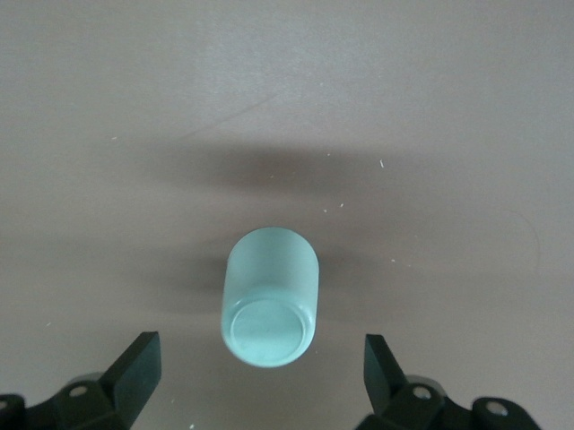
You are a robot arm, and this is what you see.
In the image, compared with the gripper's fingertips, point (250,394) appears lower.
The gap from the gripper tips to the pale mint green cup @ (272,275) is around 5.0 cm.
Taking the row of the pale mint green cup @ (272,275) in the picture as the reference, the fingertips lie below it.
